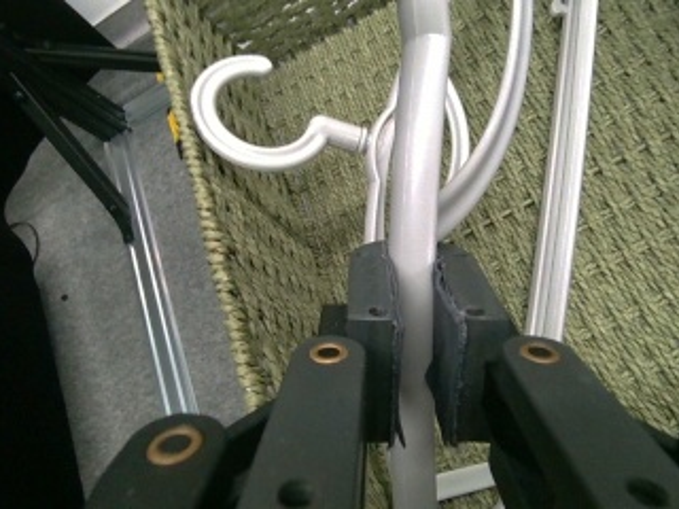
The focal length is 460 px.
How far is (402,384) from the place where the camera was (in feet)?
0.309

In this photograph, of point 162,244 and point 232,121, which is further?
point 162,244

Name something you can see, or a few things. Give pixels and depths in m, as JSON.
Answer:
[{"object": "hook", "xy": [264, 160], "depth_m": 0.201}]

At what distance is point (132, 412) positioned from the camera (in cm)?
105.7

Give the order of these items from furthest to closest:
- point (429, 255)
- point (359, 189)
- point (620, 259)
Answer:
point (359, 189)
point (620, 259)
point (429, 255)

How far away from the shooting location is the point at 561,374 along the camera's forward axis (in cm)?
6.5

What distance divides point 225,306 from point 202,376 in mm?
926

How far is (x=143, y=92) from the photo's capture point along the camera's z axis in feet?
4.256

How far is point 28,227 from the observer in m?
1.327

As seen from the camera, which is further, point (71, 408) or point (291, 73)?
point (71, 408)

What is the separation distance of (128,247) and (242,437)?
1.225m

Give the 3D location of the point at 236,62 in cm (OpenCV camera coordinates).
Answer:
(-4.7, -8.8, 21.2)

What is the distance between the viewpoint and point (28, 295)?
1195 mm

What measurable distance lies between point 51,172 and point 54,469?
2.616 feet

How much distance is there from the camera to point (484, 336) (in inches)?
3.00

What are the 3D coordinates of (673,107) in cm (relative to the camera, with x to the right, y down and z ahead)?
(17.7, -7.8, 23.4)

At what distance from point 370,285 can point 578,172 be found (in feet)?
0.647

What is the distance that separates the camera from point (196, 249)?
1.105m
